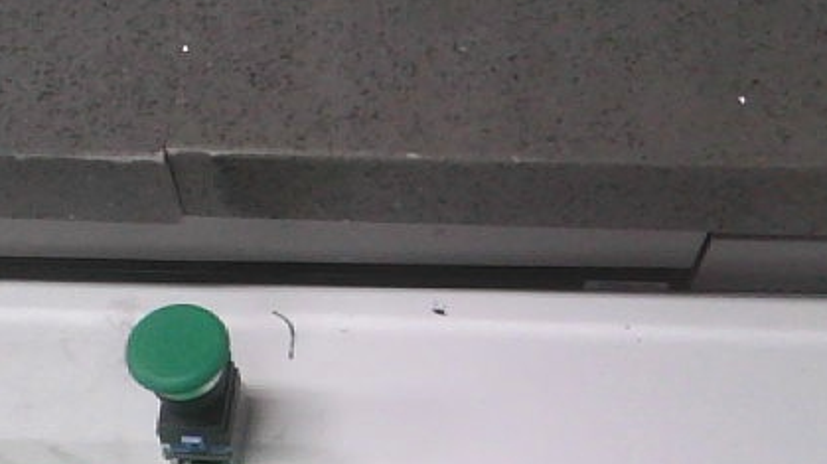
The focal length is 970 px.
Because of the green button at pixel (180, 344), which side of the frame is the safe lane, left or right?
Right
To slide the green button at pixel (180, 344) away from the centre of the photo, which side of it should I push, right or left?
Right
